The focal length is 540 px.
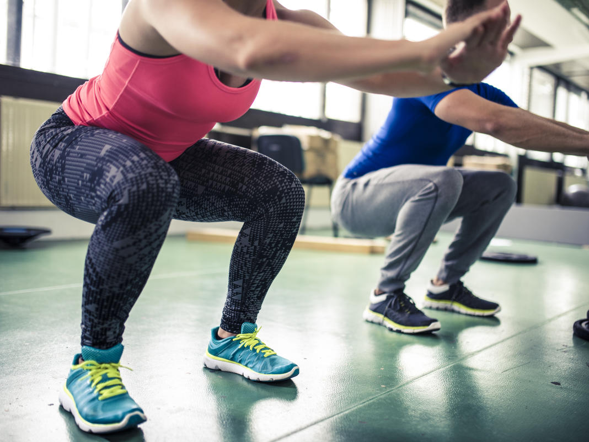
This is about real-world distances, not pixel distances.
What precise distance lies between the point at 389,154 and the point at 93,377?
1.22 metres

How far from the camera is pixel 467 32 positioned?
0.70m

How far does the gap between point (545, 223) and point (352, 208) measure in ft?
13.1

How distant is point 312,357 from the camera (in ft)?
4.54

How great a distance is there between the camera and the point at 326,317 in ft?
5.98

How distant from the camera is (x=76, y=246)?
351 cm

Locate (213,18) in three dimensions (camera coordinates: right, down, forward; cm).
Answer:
(-11, -28, 74)

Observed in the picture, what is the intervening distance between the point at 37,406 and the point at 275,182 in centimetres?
63

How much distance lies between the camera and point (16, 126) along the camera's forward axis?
3.51m

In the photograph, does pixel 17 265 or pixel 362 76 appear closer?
pixel 362 76

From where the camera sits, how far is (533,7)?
7447 mm

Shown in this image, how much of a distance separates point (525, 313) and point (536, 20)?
7.35 m

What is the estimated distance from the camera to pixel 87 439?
89 centimetres

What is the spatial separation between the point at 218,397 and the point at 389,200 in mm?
927

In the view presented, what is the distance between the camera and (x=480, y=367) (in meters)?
1.35

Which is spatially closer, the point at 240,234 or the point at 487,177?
the point at 240,234

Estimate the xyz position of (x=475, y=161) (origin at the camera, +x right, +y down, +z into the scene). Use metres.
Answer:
(2.40, -0.78, 7.07)

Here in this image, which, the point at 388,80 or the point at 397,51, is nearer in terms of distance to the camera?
the point at 397,51

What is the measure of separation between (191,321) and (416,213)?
2.58 feet

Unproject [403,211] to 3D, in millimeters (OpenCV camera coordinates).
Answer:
(350, -32, 1720)

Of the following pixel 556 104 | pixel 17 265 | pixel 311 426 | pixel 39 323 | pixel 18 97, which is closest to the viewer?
pixel 311 426

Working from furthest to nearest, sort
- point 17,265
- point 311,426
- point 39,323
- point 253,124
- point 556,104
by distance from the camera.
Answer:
point 556,104 → point 253,124 → point 17,265 → point 39,323 → point 311,426

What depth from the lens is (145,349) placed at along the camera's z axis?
4.57ft
